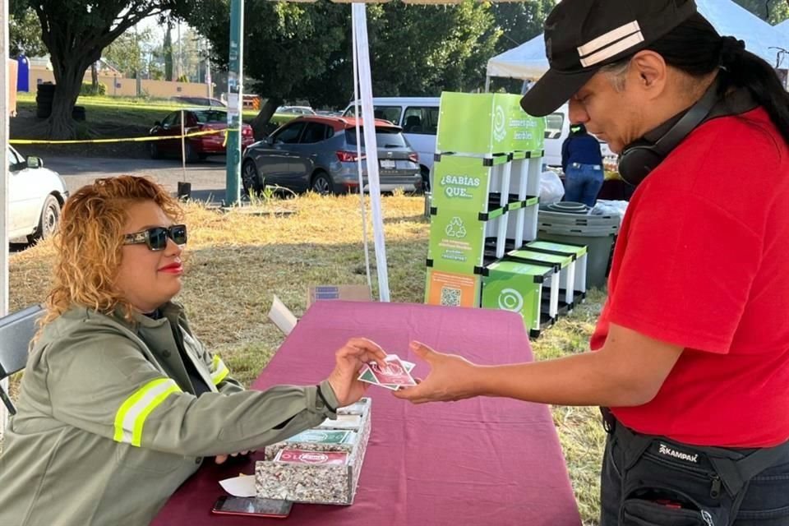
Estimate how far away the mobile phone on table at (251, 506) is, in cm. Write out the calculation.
Edge pixels: (213, 505), (291, 509)
True size ≈ 17.6 cm
Apparent size = √((291 − 213)² + (509 − 505)²) = 78 px
Focal length ≈ 700 px
Distance = focal length × true size / apparent size = 700 × 17.6 / 78 = 157.9 cm
